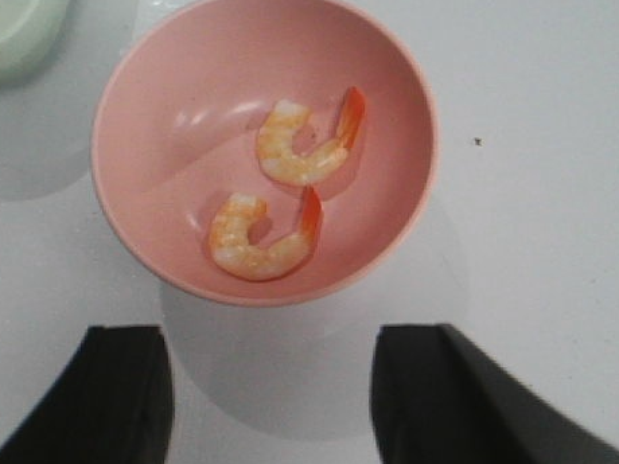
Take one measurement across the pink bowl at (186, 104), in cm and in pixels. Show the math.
Real size ≈ 13.2 cm
Edge pixels: (92, 146), (435, 146)
Size in pixels = 435 − 92 = 343 px
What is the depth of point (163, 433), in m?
0.114
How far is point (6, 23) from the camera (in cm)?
28.3
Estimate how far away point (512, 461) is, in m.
0.079
